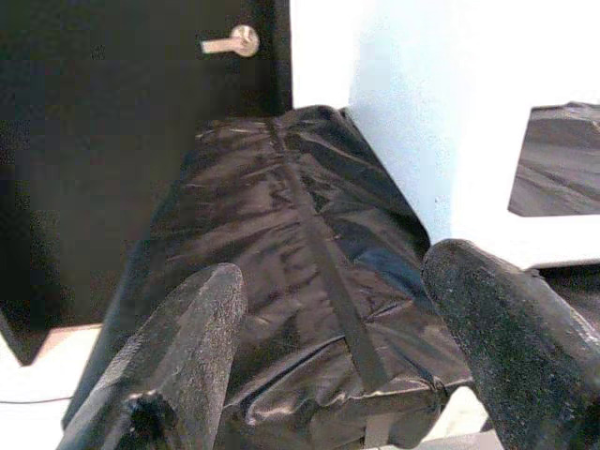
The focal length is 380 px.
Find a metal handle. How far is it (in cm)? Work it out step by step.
Location: (234, 40)
Edge pixels: (204, 40), (259, 40)
Apparent size = 259 - 204 = 55 px
Physical size ~ 12.0 cm
Depth = focal length * physical size / apparent size = 380 * 12.0 / 55 = 82.9 cm
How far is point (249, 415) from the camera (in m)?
0.212
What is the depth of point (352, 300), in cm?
26.9
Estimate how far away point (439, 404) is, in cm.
21.9
